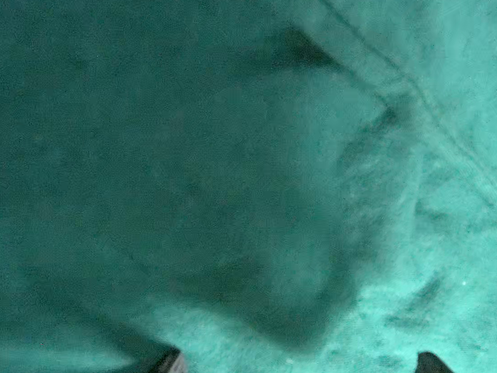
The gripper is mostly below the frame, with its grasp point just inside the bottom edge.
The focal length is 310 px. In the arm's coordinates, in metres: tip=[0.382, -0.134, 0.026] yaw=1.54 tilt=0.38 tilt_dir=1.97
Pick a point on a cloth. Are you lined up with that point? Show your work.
Cloth: pixel (304, 154)
Spot straight below the gripper: (284, 345)
Offset right in the image ≈ 0.006 m
Offset up in the image ≈ 0.061 m
Image right, in the arm's axes = (cos(yaw), sin(yaw)) = (cos(1.54), sin(1.54)) = (0.031, 1.000)
Image up, in the arm's axes = (-sin(yaw), cos(yaw)) = (-1.000, 0.031)
Move = offset right * image right + offset up * image up = 0.006 * (0.031, 1.000) + 0.061 * (-1.000, 0.031) = (-0.061, 0.008) m
New position = tip + move = (0.382, -0.134) + (-0.061, 0.008) = (0.321, -0.126) m
Distance to move = sqrt((-0.061)^2 + 0.008^2) = 0.062 m
Lined up (within 0.02 m)? 0.062 >= 0.02, so no
